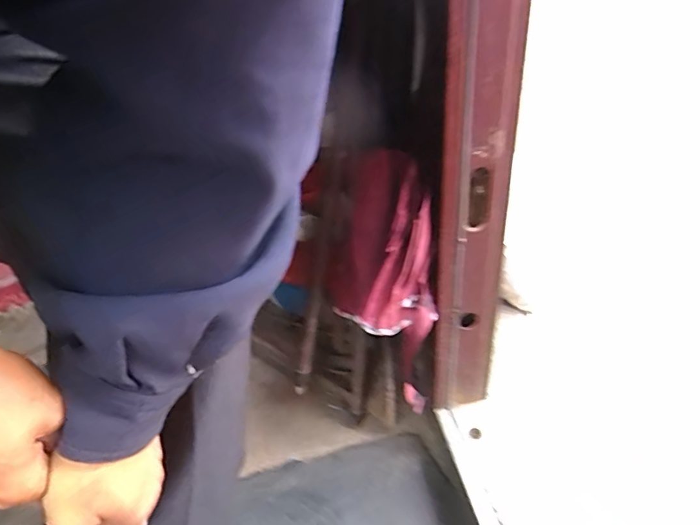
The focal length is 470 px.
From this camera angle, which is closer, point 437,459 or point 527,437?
point 437,459

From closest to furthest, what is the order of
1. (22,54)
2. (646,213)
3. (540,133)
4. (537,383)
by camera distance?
(22,54) < (646,213) < (540,133) < (537,383)

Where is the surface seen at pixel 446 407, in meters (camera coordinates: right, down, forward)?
(0.135, 0.201, 0.644)

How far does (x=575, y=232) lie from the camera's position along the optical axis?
27.50 inches

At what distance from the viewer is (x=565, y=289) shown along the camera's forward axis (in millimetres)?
814

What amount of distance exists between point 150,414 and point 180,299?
0.300 feet

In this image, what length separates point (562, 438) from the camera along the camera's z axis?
0.99 meters

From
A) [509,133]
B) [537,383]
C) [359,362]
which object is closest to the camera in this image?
[509,133]

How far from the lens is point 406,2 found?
475 millimetres

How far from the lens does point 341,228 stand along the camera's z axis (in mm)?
634

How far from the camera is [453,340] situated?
59.0 centimetres

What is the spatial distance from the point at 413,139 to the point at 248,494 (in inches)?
20.07

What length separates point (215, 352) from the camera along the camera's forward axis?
30.6cm

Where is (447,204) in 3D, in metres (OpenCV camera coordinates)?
(0.104, -0.061, 0.492)

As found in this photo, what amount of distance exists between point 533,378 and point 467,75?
2.484 feet

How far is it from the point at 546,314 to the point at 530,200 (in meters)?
0.28

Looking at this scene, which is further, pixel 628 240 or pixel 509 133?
pixel 628 240

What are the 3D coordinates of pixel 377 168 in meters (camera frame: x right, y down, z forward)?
(0.032, -0.106, 0.531)

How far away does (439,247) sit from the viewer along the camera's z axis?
522 mm

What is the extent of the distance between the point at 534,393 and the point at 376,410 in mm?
464

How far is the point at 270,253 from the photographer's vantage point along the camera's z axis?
0.978 feet

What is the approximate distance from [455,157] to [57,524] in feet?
1.39
